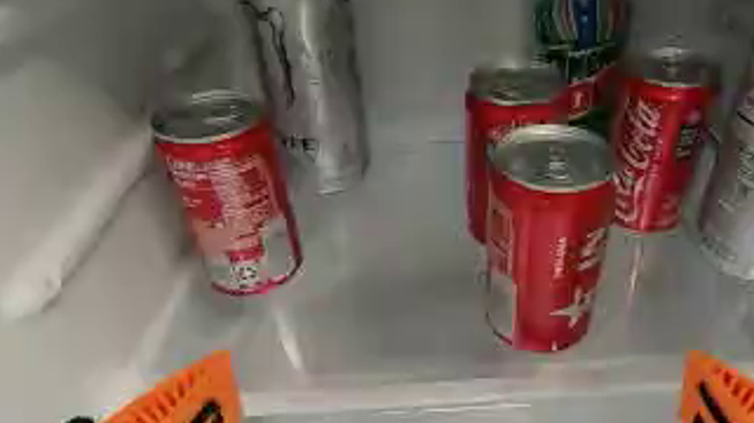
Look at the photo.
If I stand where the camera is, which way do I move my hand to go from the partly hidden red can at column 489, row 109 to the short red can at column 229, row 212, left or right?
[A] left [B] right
A
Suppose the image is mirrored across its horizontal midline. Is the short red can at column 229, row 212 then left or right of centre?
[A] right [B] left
B
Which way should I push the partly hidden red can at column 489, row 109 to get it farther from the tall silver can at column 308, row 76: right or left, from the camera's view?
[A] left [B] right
B
